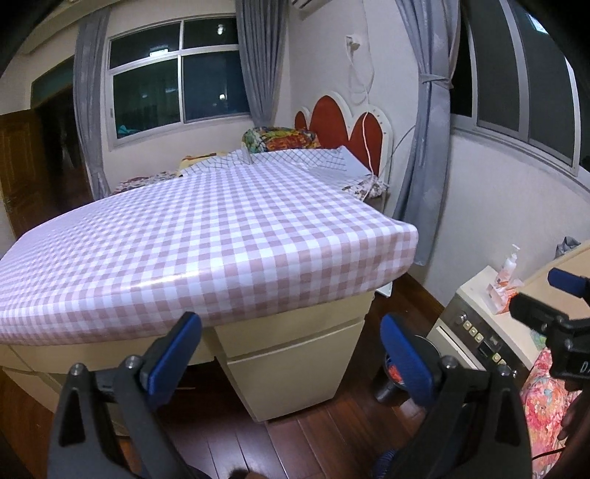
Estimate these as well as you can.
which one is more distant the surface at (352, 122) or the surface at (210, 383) Of the surface at (352, 122) and the surface at (210, 383), the one with the larger depth is the surface at (352, 122).
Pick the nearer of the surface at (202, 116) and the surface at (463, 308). Between the surface at (202, 116) and the surface at (463, 308), the one closer to the camera is the surface at (463, 308).
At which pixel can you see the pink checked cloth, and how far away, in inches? (207, 236), 11.9 inches
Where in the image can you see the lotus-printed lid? No lotus-printed lid in view, so I can't say.
